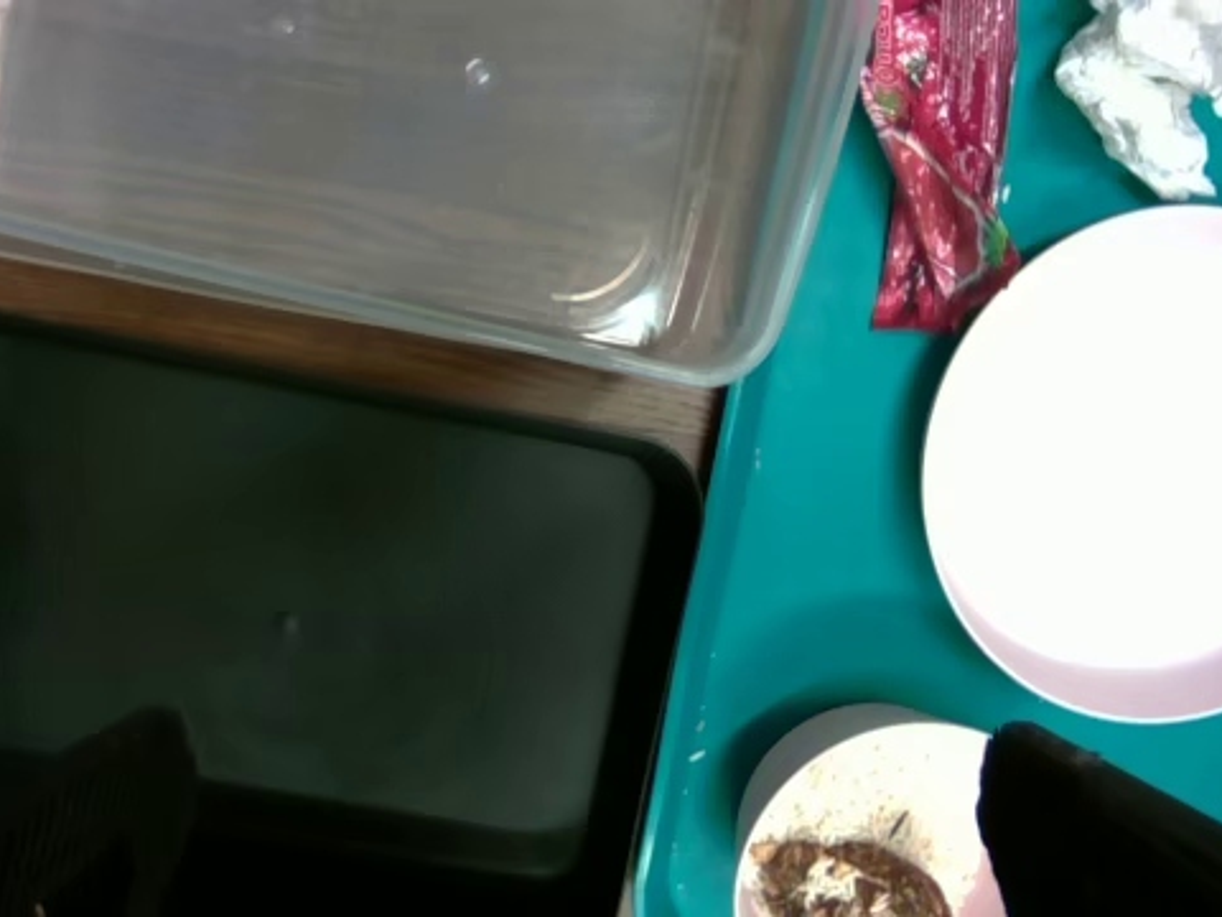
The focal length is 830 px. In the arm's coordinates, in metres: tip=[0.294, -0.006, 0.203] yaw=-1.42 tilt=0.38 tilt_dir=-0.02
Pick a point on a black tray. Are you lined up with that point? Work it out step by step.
Black tray: at (370, 574)
Spot straight below the gripper: (547, 507)
Error right in the picture ≈ -0.065 m
Error up in the picture ≈ -0.024 m
Picture right, in the arm's axes = (cos(yaw), sin(yaw)) = (cos(-1.42), sin(-1.42)) = (0.150, -0.989)
Picture up, in the arm's axes = (-sin(yaw), cos(yaw)) = (0.989, 0.150)
Move = error right × picture right + error up × picture up = -0.065 × (0.150, -0.989) + (-0.024) × (0.989, 0.150) = (-0.033, 0.061) m
New position = tip + move = (0.294, -0.006) + (-0.033, 0.061) = (0.261, 0.055) m
Length of the move = √((-0.033)² + 0.061²) = 0.069 m
Lined up (within 0.02 m)? 0.069 ≥ 0.02, so no
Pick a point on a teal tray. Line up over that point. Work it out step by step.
Teal tray: at (823, 627)
Spot straight below the gripper: (547, 507)
Error right in the picture ≈ 0.104 m
Error up in the picture ≈ -0.045 m
Picture right, in the arm's axes = (cos(yaw), sin(yaw)) = (cos(-1.42), sin(-1.42)) = (0.150, -0.989)
Picture up, in the arm's axes = (-sin(yaw), cos(yaw)) = (0.989, 0.150)
Move = error right × picture right + error up × picture up = 0.104 × (0.150, -0.989) + (-0.045) × (0.989, 0.150) = (-0.029, -0.110) m
New position = tip + move = (0.294, -0.006) + (-0.029, -0.110) = (0.265, -0.116) m
Length of the move = √((-0.029)² + (-0.110)²) = 0.114 m
Already lined up (within 0.02 m)? 0.114 ≥ 0.02, so no
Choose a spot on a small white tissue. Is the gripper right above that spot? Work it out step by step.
Small white tissue: at (1162, 52)
Spot straight below the gripper: (547, 507)
Error right in the picture ≈ 0.201 m
Error up in the picture ≈ 0.157 m
Picture right, in the arm's axes = (cos(yaw), sin(yaw)) = (cos(-1.42), sin(-1.42)) = (0.150, -0.989)
Picture up, in the arm's axes = (-sin(yaw), cos(yaw)) = (0.989, 0.150)
Move = error right × picture right + error up × picture up = 0.201 × (0.150, -0.989) + 0.157 × (0.989, 0.150) = (0.185, -0.175) m
New position = tip + move = (0.294, -0.006) + (0.185, -0.175) = (0.479, -0.181) m
Length of the move = √(0.185² + (-0.175)²) = 0.255 m
Lined up (within 0.02 m)? 0.255 ≥ 0.02, so no
